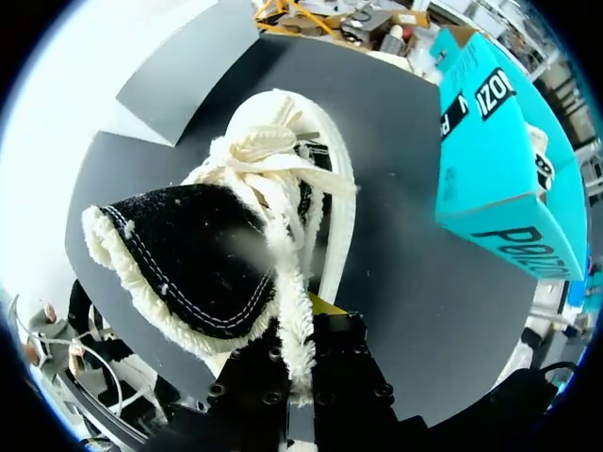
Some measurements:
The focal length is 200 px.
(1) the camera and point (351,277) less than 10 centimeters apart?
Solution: No.
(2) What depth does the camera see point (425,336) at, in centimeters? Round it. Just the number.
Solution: 20
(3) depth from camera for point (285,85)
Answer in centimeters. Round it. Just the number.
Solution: 25
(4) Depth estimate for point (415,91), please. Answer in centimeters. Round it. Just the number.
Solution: 24
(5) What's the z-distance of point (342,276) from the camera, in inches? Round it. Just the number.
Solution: 8
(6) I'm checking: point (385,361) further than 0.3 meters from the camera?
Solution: No.
